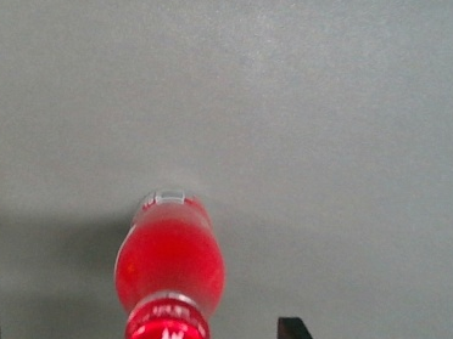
- Is the claw hovering to the left of the coke bottle at (168, 273)? Reply YES or NO.
= YES
- Assess: does a 4 cm forward motion of the gripper take the fingertips past the coke bottle at (168, 273)? Reply YES or NO.
= YES
